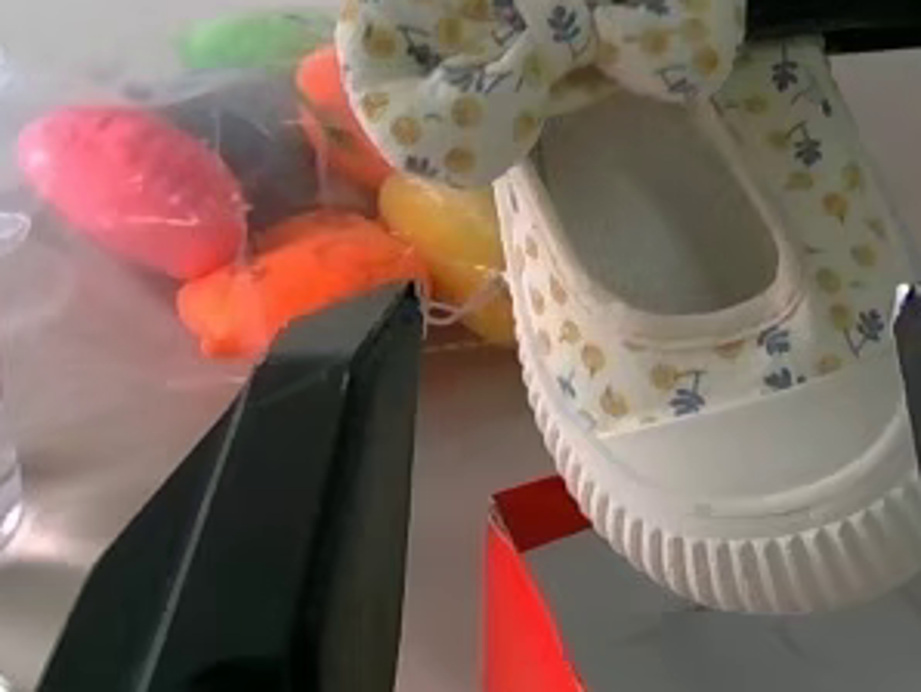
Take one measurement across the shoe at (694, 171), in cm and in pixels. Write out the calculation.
Real span ≈ 6.5 cm
Edges: (507, 250), (846, 109)
Apparent span = √((846 − 507)² + (250 − 109)²) = 367 px
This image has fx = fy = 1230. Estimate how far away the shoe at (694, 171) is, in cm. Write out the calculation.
Distance from the camera = focal length × real span ÷ apparent span = 1230 × 6.5 ÷ 367 = 21.8 cm
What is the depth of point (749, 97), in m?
0.205
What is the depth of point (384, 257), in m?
0.427
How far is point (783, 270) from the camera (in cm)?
21.0
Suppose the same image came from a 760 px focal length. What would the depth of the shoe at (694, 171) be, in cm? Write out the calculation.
Distance from the camera = focal length × real span ÷ apparent span = 760 × 6.5 ÷ 367 = 13.5 cm
